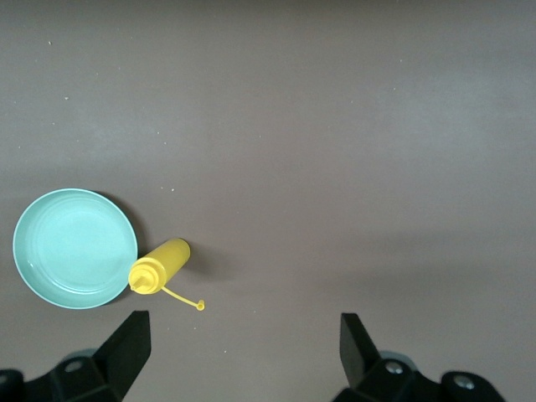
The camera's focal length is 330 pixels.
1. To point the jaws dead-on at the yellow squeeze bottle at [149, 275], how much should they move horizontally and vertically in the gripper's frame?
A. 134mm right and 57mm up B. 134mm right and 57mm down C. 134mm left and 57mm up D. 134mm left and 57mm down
D.
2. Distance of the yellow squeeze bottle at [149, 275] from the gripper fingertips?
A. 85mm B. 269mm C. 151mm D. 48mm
B.
